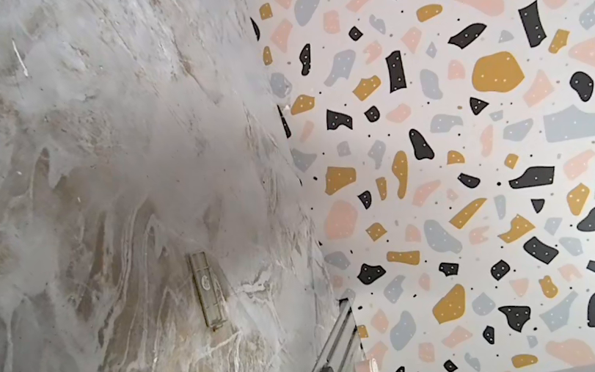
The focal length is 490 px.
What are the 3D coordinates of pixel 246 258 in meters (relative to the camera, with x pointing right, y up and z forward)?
(-0.051, -0.068, 0.470)

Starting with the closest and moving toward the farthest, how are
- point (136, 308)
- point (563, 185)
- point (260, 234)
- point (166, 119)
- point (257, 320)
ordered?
point (136, 308) < point (166, 119) < point (257, 320) < point (260, 234) < point (563, 185)

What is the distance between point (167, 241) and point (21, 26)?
155 mm

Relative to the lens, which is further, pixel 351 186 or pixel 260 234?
pixel 351 186

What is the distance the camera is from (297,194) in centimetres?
70.6

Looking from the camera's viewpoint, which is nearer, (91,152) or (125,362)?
(125,362)

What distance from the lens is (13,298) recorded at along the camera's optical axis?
213 mm

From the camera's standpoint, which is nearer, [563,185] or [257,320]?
[257,320]

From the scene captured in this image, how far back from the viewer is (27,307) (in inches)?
8.59

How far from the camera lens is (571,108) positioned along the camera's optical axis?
730mm

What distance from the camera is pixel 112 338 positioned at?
0.265m

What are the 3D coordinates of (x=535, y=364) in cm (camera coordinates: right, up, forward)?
(35.7, -25.7, 76.0)

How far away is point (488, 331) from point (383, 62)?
0.414 m

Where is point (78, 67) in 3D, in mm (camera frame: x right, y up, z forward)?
(-142, 69, 314)

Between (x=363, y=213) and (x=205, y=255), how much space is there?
1.425 ft

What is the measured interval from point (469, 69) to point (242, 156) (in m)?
0.389

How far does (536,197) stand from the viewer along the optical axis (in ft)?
2.445

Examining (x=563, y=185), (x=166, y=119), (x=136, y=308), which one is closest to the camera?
(x=136, y=308)

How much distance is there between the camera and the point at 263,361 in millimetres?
437

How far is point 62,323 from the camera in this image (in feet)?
0.771

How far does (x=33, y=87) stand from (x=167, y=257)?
0.443ft

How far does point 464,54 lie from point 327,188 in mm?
264

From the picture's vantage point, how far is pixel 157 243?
1.101ft
